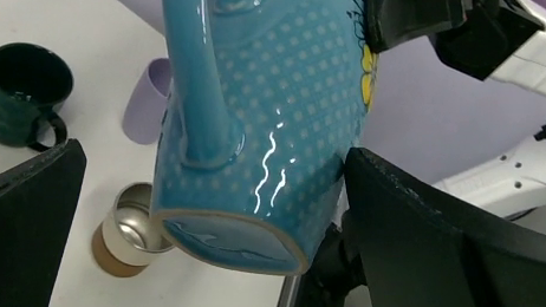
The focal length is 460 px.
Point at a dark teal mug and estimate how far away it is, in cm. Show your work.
Location: (26, 87)
Endpoints: (17, 147), (34, 44)
Apparent size = sqrt((34 - 17)^2 + (147 - 44)^2) = 104 px
Real size: about 11.6 cm
Distance from the camera = focal length * real size / apparent size = 460 * 11.6 / 104 = 51.3 cm
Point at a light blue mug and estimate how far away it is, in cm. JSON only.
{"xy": [273, 60], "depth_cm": 14.6}
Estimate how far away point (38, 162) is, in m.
0.123
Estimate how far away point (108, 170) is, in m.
0.570
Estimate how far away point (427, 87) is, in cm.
76.8
